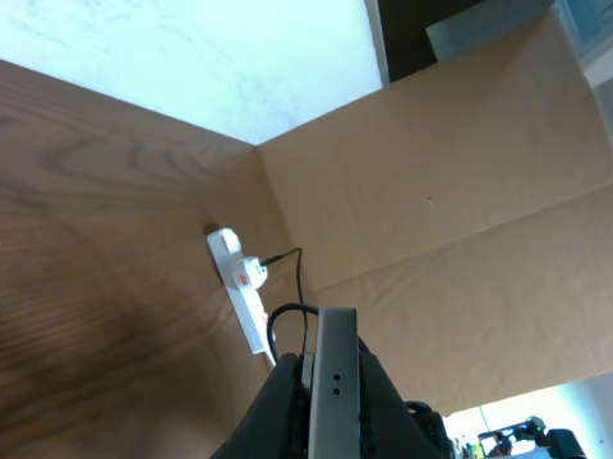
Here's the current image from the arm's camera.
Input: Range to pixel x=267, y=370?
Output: 69.2 cm
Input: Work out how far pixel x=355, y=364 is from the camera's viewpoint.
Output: 8.4 cm
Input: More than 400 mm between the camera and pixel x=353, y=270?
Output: Yes
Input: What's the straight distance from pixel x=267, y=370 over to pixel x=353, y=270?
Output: 40.6 cm
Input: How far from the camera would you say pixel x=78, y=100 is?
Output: 50.2 cm
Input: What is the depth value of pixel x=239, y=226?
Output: 80.6 cm
